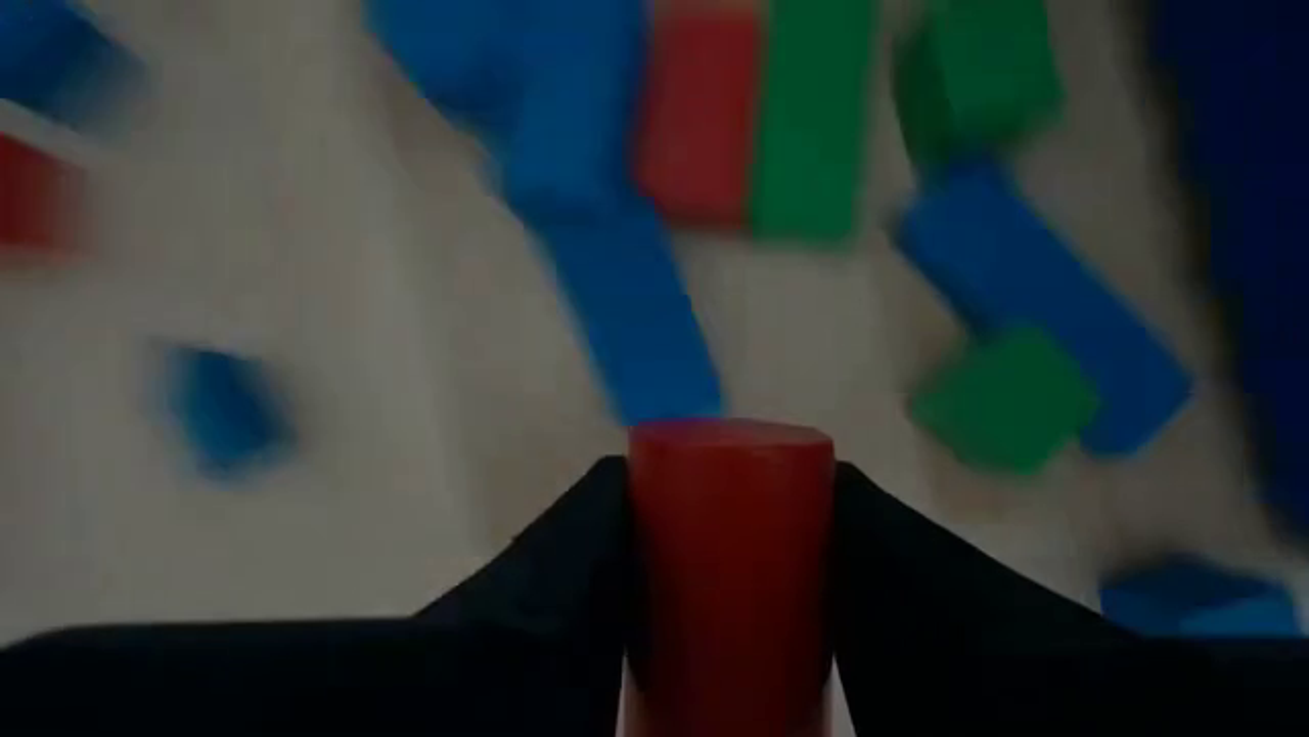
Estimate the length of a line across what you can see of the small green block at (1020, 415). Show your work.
Real size ≈ 3.3 cm
Edge pixels: (962, 357), (1056, 451)
Size in pixels = √((1056 − 962)² + (451 − 357)²) = 133 px
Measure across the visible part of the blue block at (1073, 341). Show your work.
Real size ≈ 9.1 cm
Edge pixels: (929, 189), (1158, 431)
Size in pixels = √((1158 − 929)² + (431 − 189)²) = 333 px
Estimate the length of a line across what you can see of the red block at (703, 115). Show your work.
Real size ≈ 3.0 cm
Edge pixels: (644, 110), (754, 120)
Size in pixels = √((754 − 644)² + (120 − 110)²) = 110 px
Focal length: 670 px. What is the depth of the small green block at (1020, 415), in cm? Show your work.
Distance = focal length × real size ÷ size in pixels = 670 × 3.3 ÷ 133 = 16.6 cm
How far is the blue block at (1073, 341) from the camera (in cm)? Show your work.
Distance = focal length × real size ÷ size in pixels = 670 × 9.1 ÷ 333 = 18.3 cm
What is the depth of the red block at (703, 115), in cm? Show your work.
Distance = focal length × real size ÷ size in pixels = 670 × 3.0 ÷ 110 = 18.3 cm
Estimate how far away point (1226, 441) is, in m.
0.196
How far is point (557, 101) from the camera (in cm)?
16.9
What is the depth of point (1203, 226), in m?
0.198
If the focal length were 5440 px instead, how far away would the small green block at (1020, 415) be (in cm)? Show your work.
Distance = focal length × real size ÷ size in pixels = 5440 × 3.3 ÷ 133 = 135.0 cm
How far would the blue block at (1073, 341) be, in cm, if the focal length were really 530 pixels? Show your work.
Distance = focal length × real size ÷ size in pixels = 530 × 9.1 ÷ 333 = 14.5 cm
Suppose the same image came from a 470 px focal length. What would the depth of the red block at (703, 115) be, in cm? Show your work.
Distance = focal length × real size ÷ size in pixels = 470 × 3.0 ÷ 110 = 12.8 cm
